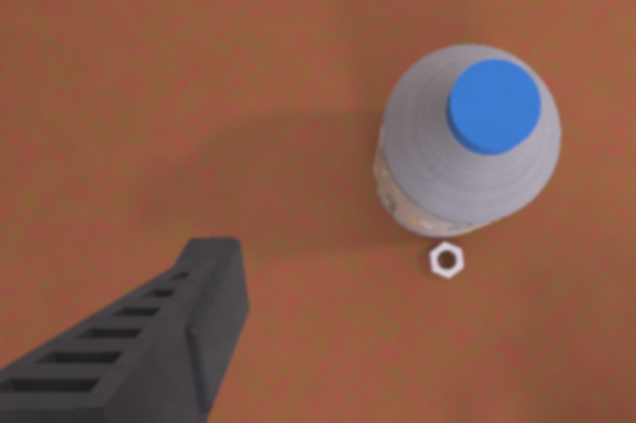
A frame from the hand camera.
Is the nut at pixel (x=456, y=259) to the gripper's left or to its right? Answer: Right.
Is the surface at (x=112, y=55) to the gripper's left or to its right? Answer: Left.
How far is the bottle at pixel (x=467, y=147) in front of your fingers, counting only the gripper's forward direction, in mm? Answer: 122 mm.
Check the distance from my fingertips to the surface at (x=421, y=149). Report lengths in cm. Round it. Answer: 14 cm.
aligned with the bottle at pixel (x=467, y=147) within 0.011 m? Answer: No.
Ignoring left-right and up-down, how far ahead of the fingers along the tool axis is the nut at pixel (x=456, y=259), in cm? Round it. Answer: 23 cm.
